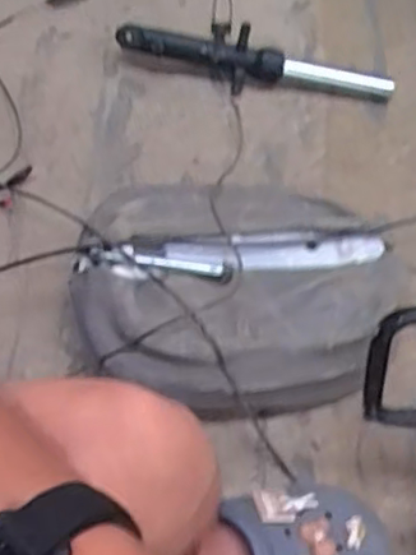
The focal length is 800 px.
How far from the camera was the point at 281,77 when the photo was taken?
0.984 m

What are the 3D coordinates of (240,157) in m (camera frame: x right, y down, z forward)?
(0.038, -0.140, 0.952)

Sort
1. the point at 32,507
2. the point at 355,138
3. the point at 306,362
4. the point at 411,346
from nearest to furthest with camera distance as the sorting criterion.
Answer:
1. the point at 32,507
2. the point at 306,362
3. the point at 411,346
4. the point at 355,138

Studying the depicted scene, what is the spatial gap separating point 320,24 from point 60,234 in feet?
1.486

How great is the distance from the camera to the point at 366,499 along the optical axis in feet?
2.680

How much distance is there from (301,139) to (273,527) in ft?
1.538

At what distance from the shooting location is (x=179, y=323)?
30.56 inches

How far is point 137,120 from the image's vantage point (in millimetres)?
977

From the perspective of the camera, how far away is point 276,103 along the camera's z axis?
97.6 cm

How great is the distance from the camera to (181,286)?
801 mm

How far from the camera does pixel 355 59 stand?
1045mm

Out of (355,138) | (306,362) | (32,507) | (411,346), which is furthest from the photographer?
(355,138)

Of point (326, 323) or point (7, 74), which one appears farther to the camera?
point (7, 74)

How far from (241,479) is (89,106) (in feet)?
1.585

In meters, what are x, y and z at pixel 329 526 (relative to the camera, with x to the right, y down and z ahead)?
(0.115, 0.235, 0.740)

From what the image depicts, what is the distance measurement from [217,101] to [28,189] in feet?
0.825

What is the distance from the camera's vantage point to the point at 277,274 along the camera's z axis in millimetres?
829

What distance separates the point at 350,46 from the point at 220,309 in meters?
0.450

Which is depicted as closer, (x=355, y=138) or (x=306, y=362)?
(x=306, y=362)

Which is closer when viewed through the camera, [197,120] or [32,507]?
[32,507]

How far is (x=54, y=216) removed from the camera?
33.90 inches

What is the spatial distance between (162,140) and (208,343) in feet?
0.972

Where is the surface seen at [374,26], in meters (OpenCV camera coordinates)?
(0.214, -0.322, 1.059)
